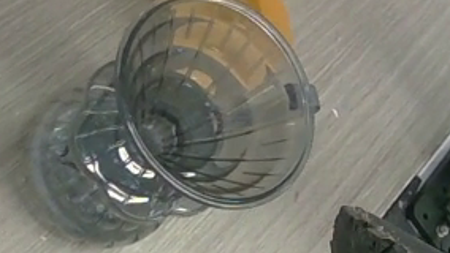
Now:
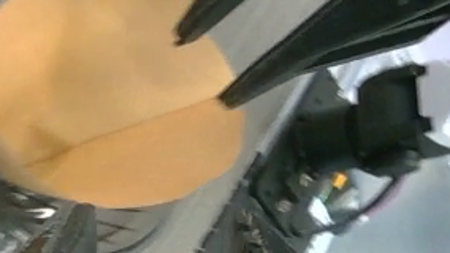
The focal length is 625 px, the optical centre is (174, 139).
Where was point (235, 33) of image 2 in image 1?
[397, 59]
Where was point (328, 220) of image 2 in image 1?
out of view
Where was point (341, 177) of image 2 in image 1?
out of view
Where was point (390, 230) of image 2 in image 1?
out of view
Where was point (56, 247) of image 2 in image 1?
on the gripper
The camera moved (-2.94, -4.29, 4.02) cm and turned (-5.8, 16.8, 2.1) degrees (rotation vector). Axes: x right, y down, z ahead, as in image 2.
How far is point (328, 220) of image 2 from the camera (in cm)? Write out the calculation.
Match in image 1: out of view, so can't triangulate
Depth ≈ 62.9 cm
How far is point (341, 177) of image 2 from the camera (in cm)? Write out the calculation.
Match in image 1: out of view, so can't triangulate
Depth ≈ 65.3 cm
